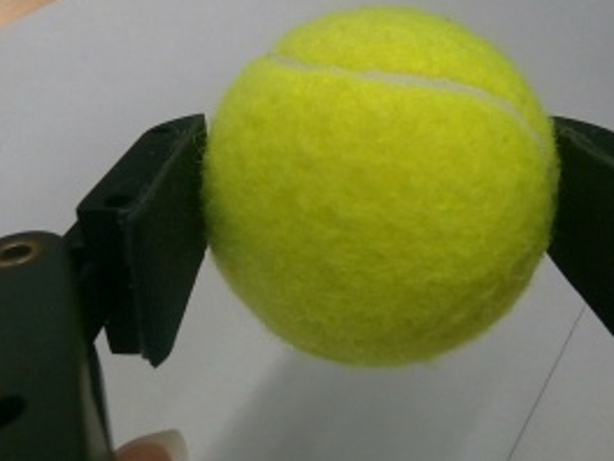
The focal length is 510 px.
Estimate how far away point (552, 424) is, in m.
0.179
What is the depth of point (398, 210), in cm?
8.2
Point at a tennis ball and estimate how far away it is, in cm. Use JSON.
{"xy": [380, 173], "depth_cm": 8.1}
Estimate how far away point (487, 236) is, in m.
0.085
